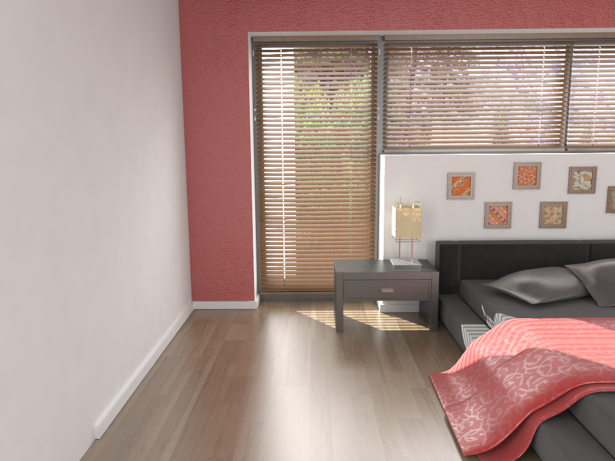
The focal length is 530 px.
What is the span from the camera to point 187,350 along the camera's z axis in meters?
3.38

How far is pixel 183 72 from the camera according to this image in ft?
13.0

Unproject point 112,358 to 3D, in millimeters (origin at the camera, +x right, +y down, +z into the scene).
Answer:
(-943, 616, 2569)

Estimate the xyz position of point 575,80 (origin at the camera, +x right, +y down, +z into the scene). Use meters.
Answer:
(2.06, -1.16, 4.10)

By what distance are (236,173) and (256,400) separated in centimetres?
190

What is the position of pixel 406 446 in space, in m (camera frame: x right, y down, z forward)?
(0.43, 0.93, 2.29)

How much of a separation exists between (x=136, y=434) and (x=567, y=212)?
3.31m

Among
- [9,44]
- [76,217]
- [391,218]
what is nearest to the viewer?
[9,44]

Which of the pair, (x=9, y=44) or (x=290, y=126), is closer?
(x=9, y=44)

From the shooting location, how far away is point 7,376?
1697 mm

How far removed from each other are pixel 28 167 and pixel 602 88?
4058 millimetres

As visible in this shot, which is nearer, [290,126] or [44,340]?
[44,340]

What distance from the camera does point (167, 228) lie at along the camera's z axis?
11.7ft

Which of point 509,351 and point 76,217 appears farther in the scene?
point 509,351

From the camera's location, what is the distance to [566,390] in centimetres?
213

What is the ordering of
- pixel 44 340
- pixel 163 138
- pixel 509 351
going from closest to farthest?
1. pixel 44 340
2. pixel 509 351
3. pixel 163 138

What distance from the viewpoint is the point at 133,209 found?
9.47ft

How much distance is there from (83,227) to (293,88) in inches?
91.4

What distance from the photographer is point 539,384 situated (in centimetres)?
224

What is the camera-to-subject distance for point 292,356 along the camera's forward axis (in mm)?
3274

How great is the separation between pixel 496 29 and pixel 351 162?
144cm

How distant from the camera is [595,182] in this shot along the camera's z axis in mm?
3932

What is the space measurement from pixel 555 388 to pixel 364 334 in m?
1.61
